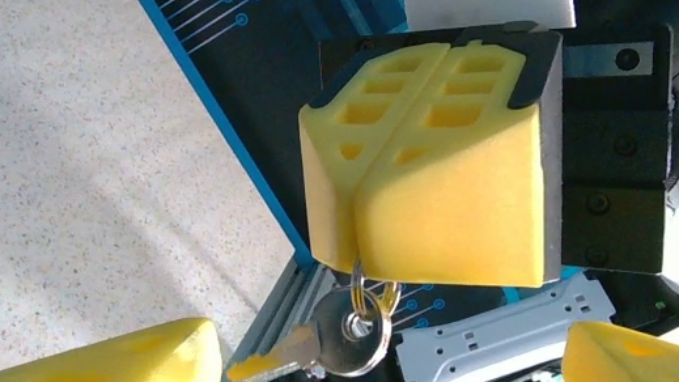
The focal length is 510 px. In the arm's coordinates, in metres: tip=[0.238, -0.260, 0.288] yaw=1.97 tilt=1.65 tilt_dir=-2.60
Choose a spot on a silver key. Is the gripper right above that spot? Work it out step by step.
Silver key: pixel (353, 351)
Spot straight below the gripper: (390, 346)
Error right in the picture ≈ -0.010 m
Error up in the picture ≈ -0.012 m
Picture right, in the arm's axes = (cos(yaw), sin(yaw)) = (cos(1.97), sin(1.97)) = (-0.389, 0.921)
Picture up, in the arm's axes = (-sin(yaw), cos(yaw)) = (-0.921, -0.389)
Move = error right · picture right + error up · picture up = -0.010 · (-0.389, 0.921) + (-0.012) · (-0.921, -0.389) = (0.015, -0.005) m
Target = tip + move = (0.238, -0.260) + (0.015, -0.005) = (0.253, -0.265) m
Length of the move = √(0.015² + (-0.005)²) = 0.016 m
Lined up (within 0.02 m)? 0.016 < 0.02, so yes
